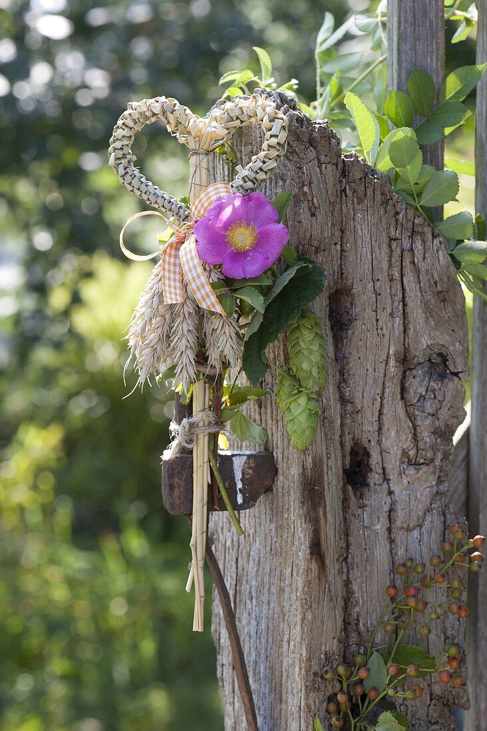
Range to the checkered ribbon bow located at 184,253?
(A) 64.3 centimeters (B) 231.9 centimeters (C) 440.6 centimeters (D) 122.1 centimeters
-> (A)
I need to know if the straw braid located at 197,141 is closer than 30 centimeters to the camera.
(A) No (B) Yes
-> (A)
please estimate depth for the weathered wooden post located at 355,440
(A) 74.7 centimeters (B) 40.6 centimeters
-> (A)
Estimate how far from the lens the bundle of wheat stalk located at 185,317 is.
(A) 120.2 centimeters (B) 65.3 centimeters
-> (B)
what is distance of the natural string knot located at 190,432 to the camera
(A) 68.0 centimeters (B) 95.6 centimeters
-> (A)
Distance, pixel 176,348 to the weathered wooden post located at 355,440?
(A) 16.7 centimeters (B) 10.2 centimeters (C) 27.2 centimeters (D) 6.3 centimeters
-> (A)
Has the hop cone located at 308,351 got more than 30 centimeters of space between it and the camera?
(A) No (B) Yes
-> (B)
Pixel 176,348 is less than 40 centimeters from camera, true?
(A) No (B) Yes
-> (A)
